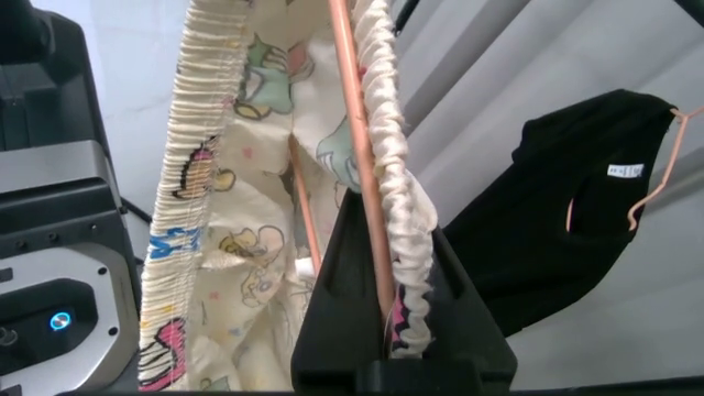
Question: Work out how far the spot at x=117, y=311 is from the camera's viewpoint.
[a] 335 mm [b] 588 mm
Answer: [a] 335 mm

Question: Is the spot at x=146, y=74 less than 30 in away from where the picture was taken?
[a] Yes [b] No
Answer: [b] No

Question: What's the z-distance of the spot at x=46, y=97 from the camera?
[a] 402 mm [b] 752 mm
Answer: [a] 402 mm

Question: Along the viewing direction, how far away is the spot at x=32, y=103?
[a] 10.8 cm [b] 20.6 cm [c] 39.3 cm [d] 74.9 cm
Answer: [c] 39.3 cm

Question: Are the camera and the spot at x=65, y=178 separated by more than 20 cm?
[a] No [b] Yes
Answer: [b] Yes

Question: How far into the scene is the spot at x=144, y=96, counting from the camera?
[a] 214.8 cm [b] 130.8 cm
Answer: [b] 130.8 cm

